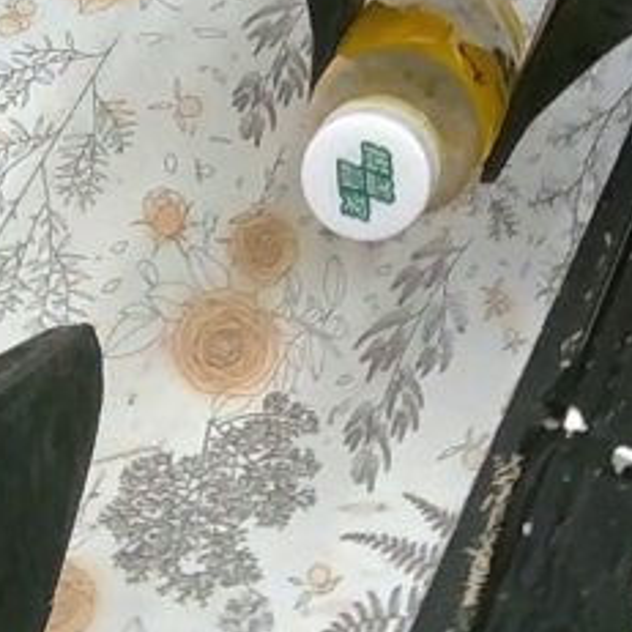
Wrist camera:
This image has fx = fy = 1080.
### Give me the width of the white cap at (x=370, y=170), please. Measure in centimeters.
Roughly 3.1 centimeters.

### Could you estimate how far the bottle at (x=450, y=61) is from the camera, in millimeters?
Its depth is about 291 millimeters.

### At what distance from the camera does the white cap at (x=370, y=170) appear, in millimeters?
It's about 238 millimeters away.

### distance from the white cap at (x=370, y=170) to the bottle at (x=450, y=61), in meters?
About 0.066 meters.

